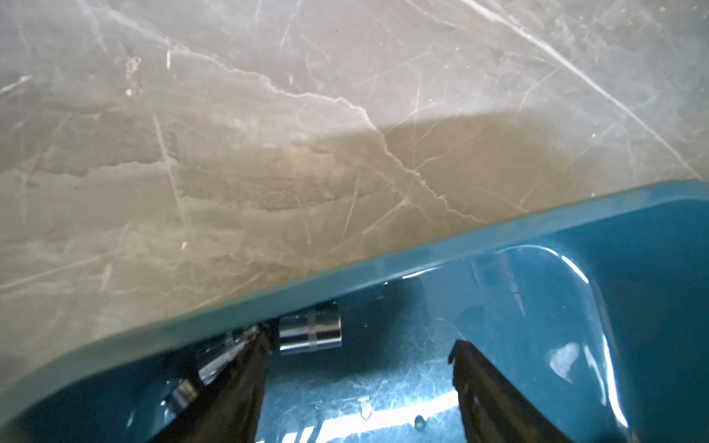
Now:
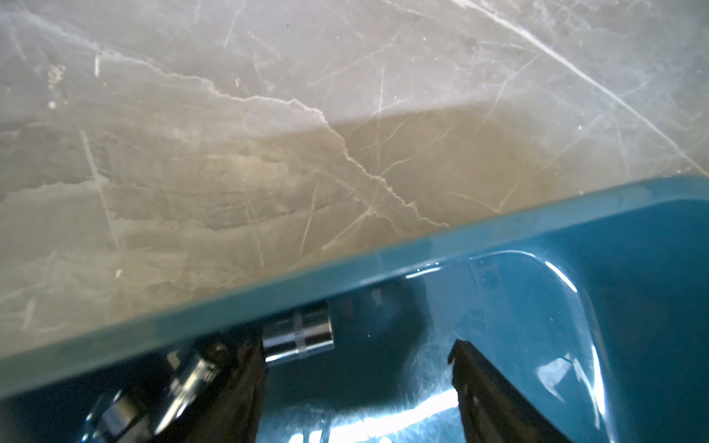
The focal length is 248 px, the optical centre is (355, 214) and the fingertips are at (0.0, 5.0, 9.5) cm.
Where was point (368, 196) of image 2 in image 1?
[404, 188]
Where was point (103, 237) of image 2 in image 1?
[171, 213]
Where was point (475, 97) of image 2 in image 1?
[501, 103]
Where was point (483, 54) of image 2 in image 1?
[510, 65]
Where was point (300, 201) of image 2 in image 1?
[344, 189]
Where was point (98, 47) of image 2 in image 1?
[169, 42]
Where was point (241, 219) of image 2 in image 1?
[292, 202]
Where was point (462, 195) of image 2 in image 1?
[487, 191]
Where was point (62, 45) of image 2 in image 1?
[139, 40]
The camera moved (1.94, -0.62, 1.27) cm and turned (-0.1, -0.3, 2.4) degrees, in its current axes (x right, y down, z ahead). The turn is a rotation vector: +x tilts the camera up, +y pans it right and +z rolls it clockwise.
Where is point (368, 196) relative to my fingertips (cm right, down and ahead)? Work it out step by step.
Match in image 1: (404, 188)
Lens distortion: small
Corrected for the turn = (404, 188) rotated by (0.1, 0.3, -2.4) degrees = (404, 185)
Disparity in x = 404 - 368 = 36 px
Pixels from centre = 404 - 355 = 49 px
Depth = (focal length * move right - pixels from centre * move ahead) / disparity = (248 * 1.94 - 49 * 1.27) / 36 = (481.12 - 62.23) / 36 = 418.89 / 36 = 11.6 cm
Right of the camera = (x - centre x) * depth / focal length = (368 - 355) * 11.6 / 248 = 0.6 cm
Down from the camera = (y - centre y) * depth / focal length = (196 - 214) * 11.6 / 248 = -0.8 cm
Offset = (right, down, depth) - fingertips = (0.6, -0.8, 11.6) - (0.0, 5.0, 9.5) = (0.6, -5.8, 2.1) cm
Is that point where the fingertips would close? no
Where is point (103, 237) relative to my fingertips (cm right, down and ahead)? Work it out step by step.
Match in image 1: (171, 213)
Lens distortion: small
Corrected for the turn = (171, 213) rotated by (0.1, 0.3, -2.4) degrees = (173, 220)
Disparity in x = 173 - 103 = 70 px
Pixels from centre = 173 - 355 = -182 px
Depth = (focal length * move right - pixels from centre * move ahead) / disparity = (248 * 1.94 - (-182) * 1.27) / 70 = (481.12 - (-231.14)) / 70 = 712.26 / 70 = 10.2 cm
Right of the camera = (x - centre x) * depth / focal length = (103 - 355) * 10.2 / 248 = -10.4 cm
Down from the camera = (y - centre y) * depth / focal length = (237 - 214) * 10.2 / 248 = 0.9 cm
Offset = (right, down, depth) - fingertips = (-10.4, 0.9, 10.2) - (0.0, 5.0, 9.5) = (-10.4, -4.1, 0.7) cm
Is that point where the fingertips would close? no
